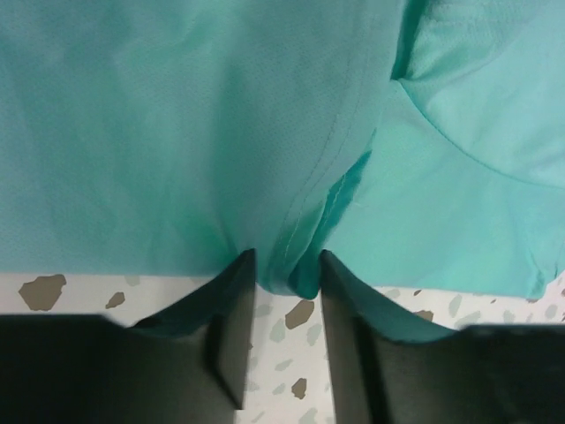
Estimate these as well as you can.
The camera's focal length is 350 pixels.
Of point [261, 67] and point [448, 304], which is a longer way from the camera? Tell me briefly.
Farther: point [448, 304]
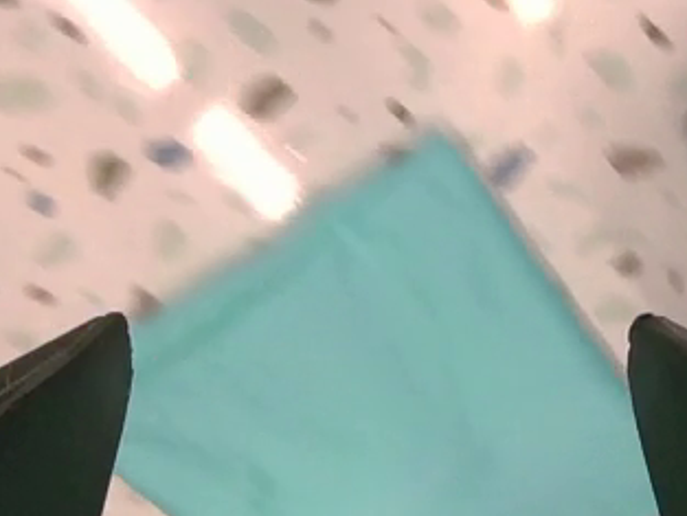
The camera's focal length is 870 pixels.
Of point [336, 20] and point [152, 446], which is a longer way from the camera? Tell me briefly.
Farther: point [152, 446]
